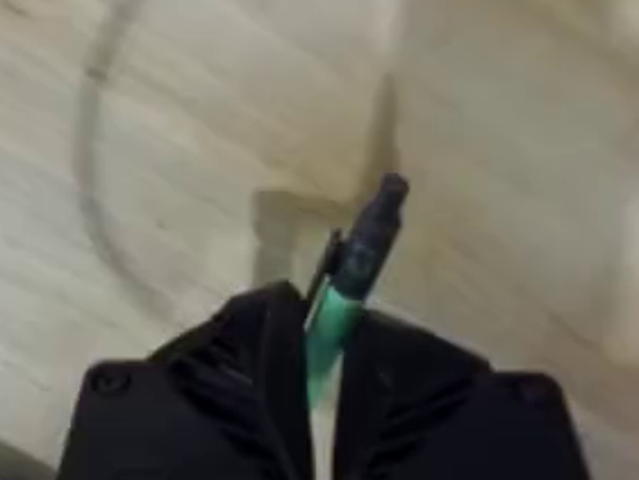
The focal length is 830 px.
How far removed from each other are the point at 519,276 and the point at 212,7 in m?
0.123

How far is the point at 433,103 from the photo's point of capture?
0.246 m

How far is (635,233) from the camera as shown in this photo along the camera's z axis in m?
0.253

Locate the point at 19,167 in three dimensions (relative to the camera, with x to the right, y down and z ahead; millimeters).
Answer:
(-94, -23, 260)

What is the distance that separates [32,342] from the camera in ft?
0.912

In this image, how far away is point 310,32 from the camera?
242 mm

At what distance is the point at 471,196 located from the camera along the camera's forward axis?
25.3 centimetres

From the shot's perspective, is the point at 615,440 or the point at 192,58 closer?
the point at 192,58

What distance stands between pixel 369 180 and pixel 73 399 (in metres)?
0.126

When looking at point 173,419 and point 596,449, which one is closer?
point 173,419

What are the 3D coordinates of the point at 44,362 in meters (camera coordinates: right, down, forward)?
(-0.093, 0.042, 0.280)

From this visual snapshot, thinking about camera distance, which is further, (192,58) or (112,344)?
(112,344)

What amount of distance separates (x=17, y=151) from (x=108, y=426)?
134mm

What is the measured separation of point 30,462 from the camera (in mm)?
292

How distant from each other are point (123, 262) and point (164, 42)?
0.071 m

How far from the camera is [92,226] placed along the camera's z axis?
0.264 m

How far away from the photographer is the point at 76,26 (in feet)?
0.807

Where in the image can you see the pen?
(353,269)
